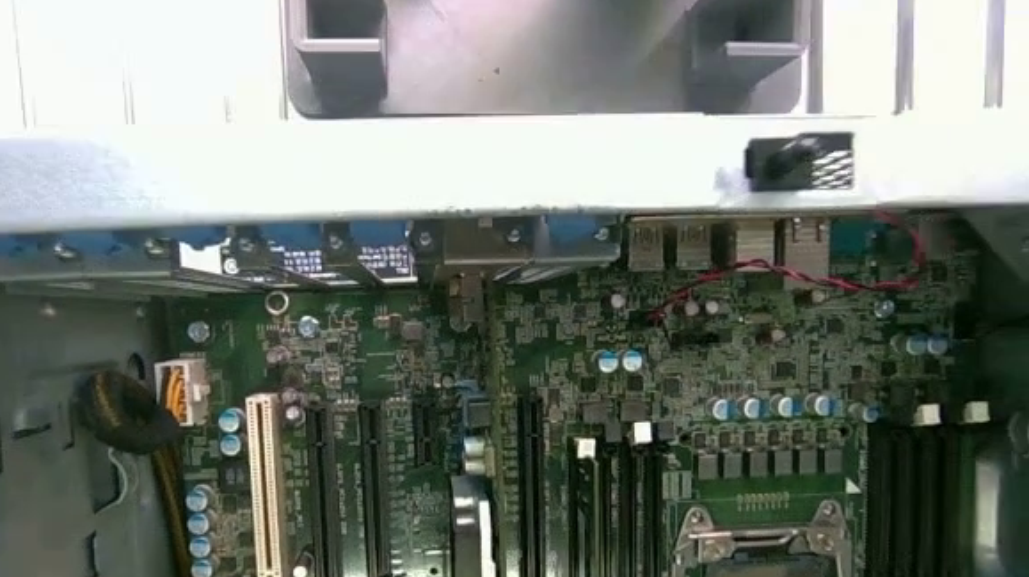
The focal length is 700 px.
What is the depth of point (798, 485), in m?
0.28
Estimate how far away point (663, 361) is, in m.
0.28
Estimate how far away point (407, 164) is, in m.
0.12
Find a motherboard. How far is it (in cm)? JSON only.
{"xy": [647, 423], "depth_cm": 26.1}
